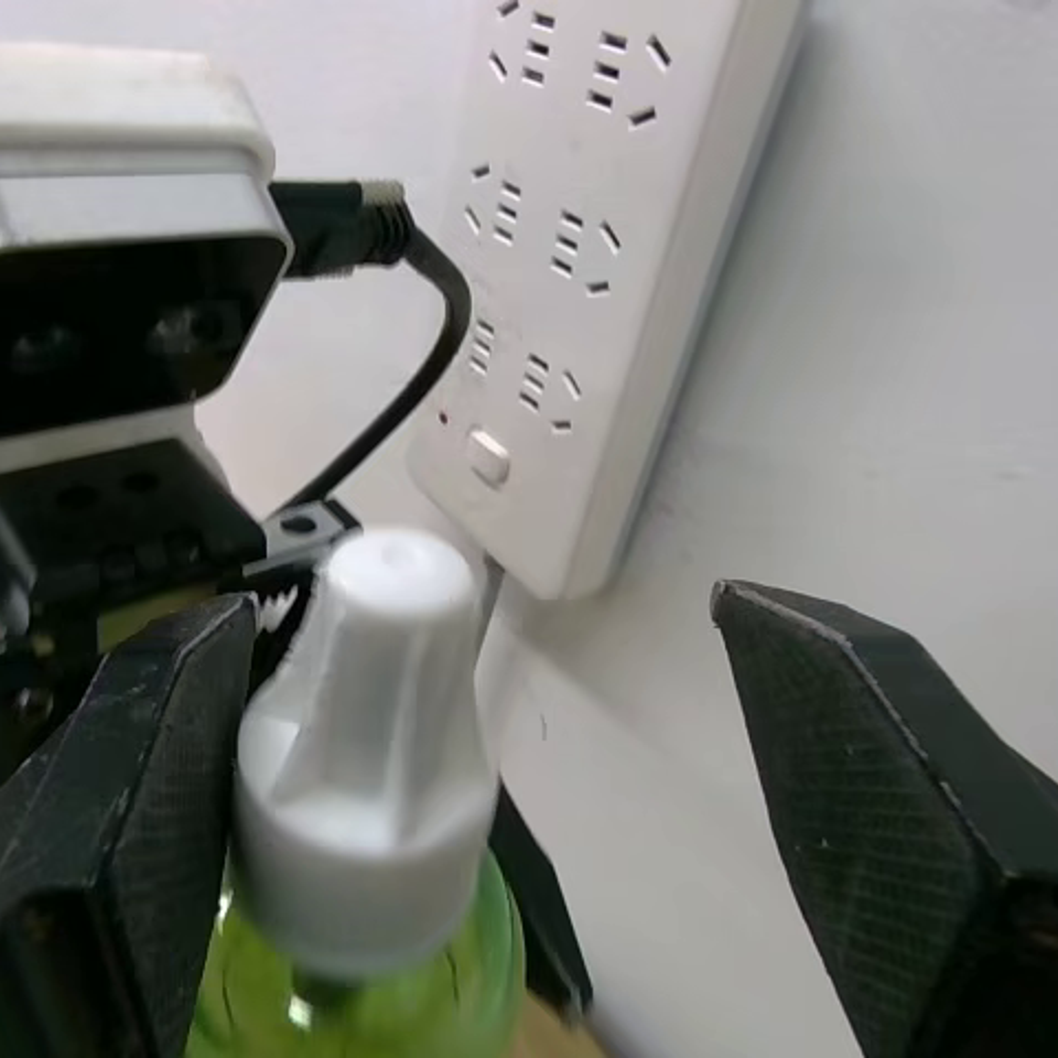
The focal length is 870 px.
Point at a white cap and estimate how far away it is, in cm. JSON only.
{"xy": [364, 783], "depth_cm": 8.3}
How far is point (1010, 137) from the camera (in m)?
0.174
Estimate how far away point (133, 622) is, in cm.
13.0
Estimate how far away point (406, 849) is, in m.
0.083
